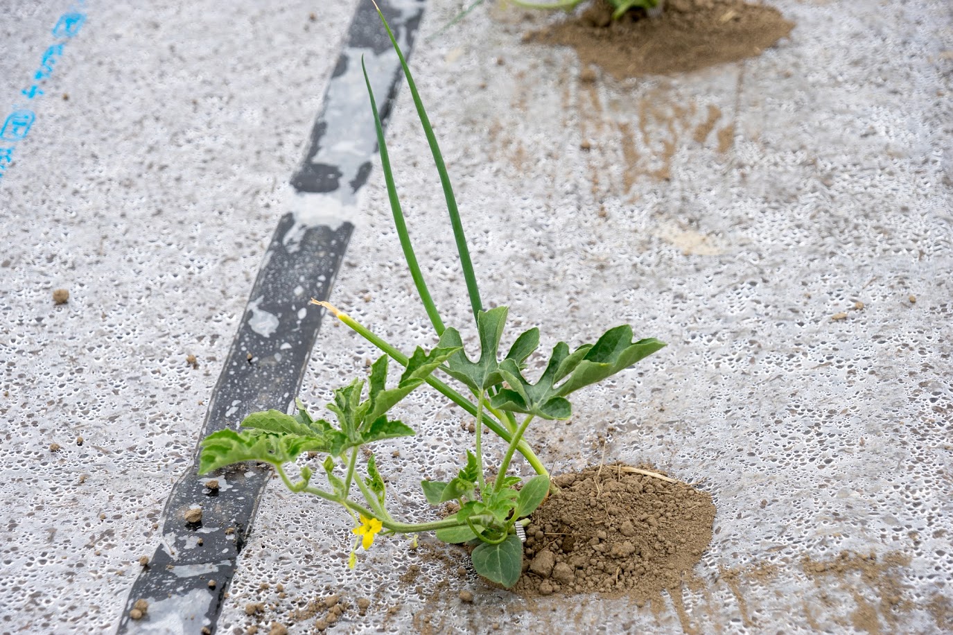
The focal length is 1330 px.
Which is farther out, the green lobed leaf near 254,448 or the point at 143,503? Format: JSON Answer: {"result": "point at 143,503"}
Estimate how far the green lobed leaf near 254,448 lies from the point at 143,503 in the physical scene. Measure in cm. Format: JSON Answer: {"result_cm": 27.0}
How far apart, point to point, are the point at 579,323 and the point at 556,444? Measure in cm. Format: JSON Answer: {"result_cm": 15.5}
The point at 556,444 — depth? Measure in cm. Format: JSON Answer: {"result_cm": 116.6}
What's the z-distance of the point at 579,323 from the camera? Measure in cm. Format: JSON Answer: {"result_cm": 127.5}
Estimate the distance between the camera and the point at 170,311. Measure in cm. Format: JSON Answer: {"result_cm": 129.0}
